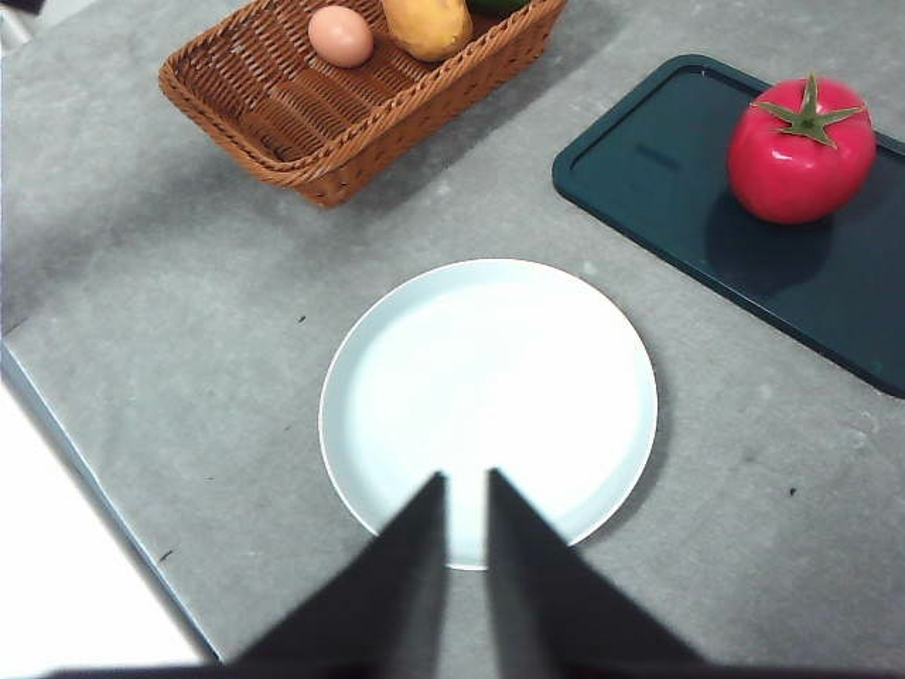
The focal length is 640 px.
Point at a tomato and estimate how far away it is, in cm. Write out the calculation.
Location: (802, 147)
Edges: (786, 80), (814, 219)
Apparent span = √((814 − 786)² + (219 − 80)²) = 142 px
True span ≈ 8.0 cm
Distance from the camera = focal length × true span / apparent span = 640 × 8.0 / 142 = 36.1 cm
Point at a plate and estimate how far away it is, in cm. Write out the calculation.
Location: (488, 364)
Edges: (324, 455), (651, 365)
Apparent span = √((651 − 324)² + (455 − 365)²) = 339 px
True span ≈ 18.5 cm
Distance from the camera = focal length × true span / apparent span = 640 × 18.5 / 339 = 34.9 cm
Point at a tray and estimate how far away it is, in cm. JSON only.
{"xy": [825, 279], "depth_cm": 37.0}
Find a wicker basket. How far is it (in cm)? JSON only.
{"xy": [308, 126], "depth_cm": 50.5}
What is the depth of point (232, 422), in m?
0.388
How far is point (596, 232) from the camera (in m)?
0.419
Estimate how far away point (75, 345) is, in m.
0.438
